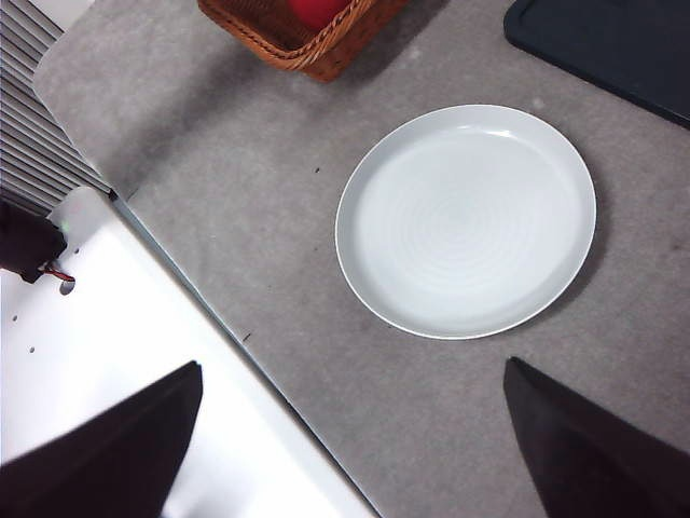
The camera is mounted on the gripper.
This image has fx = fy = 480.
What's the distance to the grey plate located at (466, 221) from the camera position, in inches? A rough figure will do.
The depth is 14 inches.
Need depth of pixel (630, 290) from the camera. Report lengths in inches. A rough figure will do.
I'd say 12 inches.
the depth at pixel (256, 339), in inches? A rough figure will do.
Roughly 16 inches from the viewpoint.
Need depth of pixel (116, 464) from the camera. Report lengths in inches. A rough figure will do.
Close to 3 inches.
